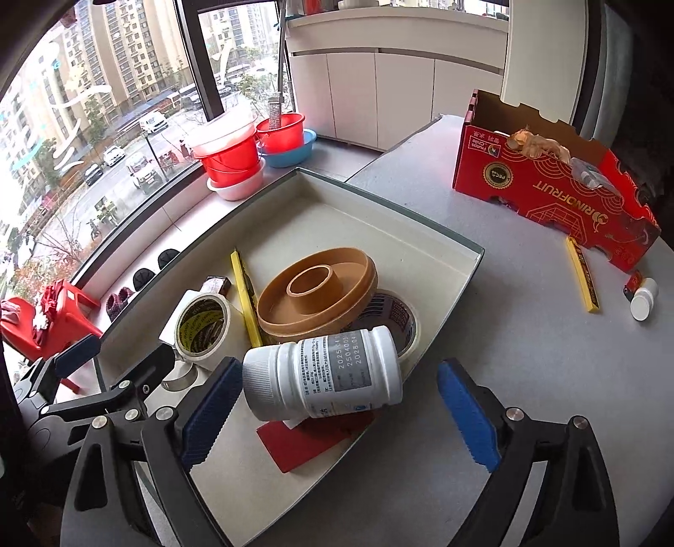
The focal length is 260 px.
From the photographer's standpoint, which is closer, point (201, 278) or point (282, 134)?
point (201, 278)

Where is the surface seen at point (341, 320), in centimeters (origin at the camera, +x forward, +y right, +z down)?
(13.3, 0.1, 1.7)

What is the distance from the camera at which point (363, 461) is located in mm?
134

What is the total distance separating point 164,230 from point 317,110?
1095 mm

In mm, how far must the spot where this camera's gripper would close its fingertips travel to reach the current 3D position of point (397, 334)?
61

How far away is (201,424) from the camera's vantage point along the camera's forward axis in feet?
0.230

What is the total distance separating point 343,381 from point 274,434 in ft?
0.237

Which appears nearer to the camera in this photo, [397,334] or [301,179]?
[397,334]

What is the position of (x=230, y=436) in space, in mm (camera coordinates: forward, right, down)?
(143, -73, 100)

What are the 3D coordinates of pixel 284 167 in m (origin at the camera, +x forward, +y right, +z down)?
(1.312, -0.307, -0.669)

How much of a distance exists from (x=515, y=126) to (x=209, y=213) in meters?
1.298

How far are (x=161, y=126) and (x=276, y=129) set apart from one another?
2.125ft

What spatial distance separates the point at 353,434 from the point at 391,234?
0.168m

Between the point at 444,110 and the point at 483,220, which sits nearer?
the point at 483,220

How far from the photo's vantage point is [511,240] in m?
0.221

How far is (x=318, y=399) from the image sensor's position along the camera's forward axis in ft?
0.336

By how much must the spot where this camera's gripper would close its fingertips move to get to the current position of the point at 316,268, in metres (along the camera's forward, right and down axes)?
(0.038, -0.016, -0.049)

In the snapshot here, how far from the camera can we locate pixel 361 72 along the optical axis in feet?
2.958

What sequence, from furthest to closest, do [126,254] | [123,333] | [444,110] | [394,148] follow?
1. [126,254]
2. [444,110]
3. [394,148]
4. [123,333]

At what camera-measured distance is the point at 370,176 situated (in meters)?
0.290

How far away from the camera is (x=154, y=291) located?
0.189 metres

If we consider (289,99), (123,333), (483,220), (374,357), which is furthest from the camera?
(289,99)

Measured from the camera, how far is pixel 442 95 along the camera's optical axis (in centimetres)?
78.7

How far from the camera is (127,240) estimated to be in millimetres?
981

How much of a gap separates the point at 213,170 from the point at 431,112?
1.023 meters

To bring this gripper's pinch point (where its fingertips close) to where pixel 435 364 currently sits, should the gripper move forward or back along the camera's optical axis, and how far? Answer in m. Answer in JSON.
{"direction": "forward", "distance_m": 0.036}

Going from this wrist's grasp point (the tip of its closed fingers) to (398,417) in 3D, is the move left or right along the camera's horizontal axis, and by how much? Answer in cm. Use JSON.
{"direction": "right", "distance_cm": 3.6}
